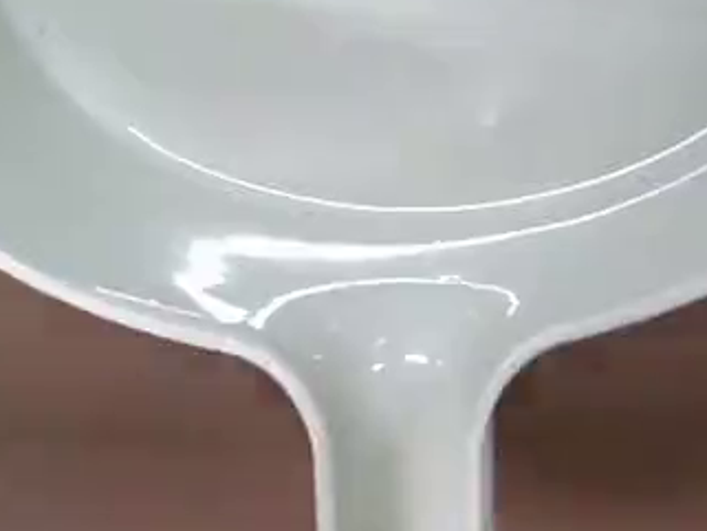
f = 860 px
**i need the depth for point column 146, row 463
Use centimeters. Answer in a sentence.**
The distance between the lens and point column 146, row 463 is 34.6 centimeters.

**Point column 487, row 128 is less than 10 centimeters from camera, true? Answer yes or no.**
No.

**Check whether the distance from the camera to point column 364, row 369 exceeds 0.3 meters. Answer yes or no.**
No.

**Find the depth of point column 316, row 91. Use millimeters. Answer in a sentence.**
Looking through the camera, point column 316, row 91 is about 185 millimeters away.

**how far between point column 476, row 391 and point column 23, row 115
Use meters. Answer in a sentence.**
Point column 476, row 391 and point column 23, row 115 are 0.107 meters apart.

